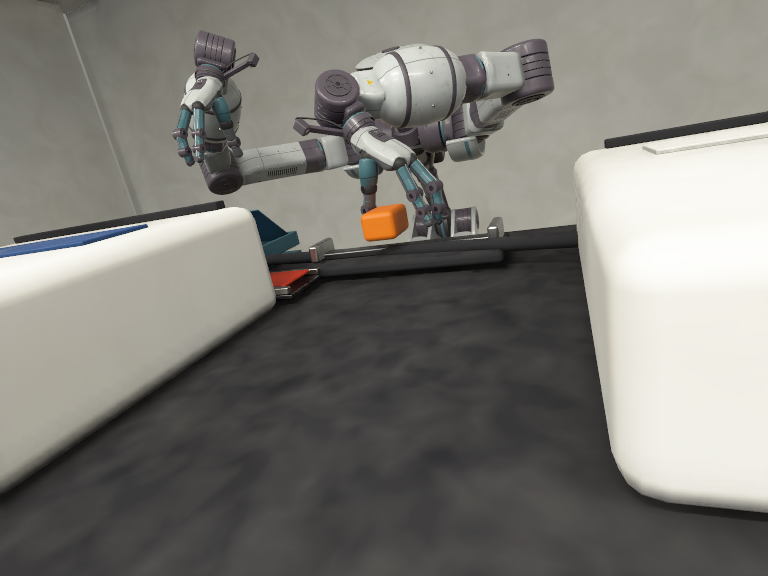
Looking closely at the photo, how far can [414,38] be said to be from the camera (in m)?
4.00

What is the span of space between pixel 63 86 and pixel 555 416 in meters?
6.28

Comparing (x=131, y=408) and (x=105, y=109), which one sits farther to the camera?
(x=105, y=109)

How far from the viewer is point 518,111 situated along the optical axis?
3.92 metres

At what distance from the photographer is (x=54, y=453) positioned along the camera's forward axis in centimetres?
39.5

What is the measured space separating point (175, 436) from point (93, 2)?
21.102 ft

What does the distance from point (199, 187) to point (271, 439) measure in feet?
18.33

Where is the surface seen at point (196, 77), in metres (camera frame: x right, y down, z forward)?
(-0.423, -0.475, 1.007)

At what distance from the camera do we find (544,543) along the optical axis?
0.773ft

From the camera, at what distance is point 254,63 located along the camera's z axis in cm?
101.3

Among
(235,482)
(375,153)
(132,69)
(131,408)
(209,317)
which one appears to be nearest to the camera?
(235,482)

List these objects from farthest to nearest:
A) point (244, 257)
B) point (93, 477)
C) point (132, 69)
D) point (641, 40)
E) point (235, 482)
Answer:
point (132, 69)
point (641, 40)
point (244, 257)
point (93, 477)
point (235, 482)

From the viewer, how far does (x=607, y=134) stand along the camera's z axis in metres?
3.75

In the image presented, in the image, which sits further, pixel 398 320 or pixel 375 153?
pixel 375 153

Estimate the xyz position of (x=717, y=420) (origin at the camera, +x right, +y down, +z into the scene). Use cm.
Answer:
(15.3, 6.1, 20.5)

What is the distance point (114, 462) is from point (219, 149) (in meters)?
1.07

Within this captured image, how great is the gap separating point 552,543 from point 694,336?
0.422ft

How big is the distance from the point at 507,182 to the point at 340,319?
12.700 ft

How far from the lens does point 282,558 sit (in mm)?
258

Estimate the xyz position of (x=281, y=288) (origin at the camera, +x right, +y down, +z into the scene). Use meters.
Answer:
(-0.163, 0.001, 0.710)

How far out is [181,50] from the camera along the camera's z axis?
482.1 cm

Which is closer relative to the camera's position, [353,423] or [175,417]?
[353,423]

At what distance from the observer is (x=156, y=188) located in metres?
5.59
